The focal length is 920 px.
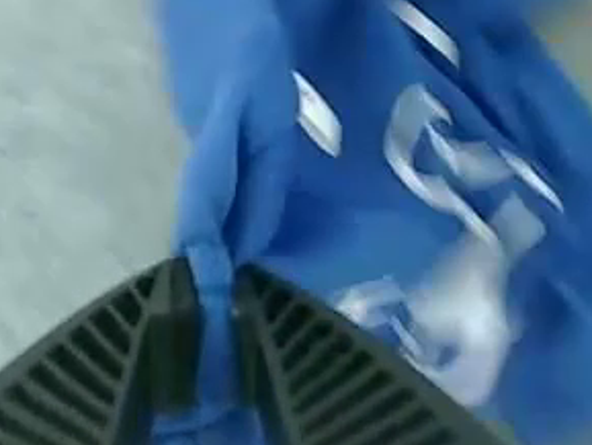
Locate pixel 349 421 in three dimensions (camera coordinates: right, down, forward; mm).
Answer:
(6, 21, 100)

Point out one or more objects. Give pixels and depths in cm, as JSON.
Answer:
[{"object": "blue shirt", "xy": [433, 44], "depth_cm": 25.8}]

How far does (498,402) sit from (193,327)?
0.514 ft

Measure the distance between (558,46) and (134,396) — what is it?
8.86 inches

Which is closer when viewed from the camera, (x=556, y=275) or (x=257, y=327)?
(x=257, y=327)

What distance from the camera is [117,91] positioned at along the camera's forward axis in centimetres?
30.5

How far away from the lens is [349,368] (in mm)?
108

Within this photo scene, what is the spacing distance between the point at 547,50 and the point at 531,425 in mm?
115

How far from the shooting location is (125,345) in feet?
0.374

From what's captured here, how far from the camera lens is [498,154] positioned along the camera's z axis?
0.256 metres

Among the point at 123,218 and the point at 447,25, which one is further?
the point at 123,218

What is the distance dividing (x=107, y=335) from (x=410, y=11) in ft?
0.556

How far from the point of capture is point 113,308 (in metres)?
0.117

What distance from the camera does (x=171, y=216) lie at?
0.301 metres

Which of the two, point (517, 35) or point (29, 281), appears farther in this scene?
point (29, 281)

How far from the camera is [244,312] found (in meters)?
0.120

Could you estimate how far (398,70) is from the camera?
252mm

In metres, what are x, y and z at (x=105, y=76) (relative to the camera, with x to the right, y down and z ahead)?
(-0.064, -0.049, 0.306)
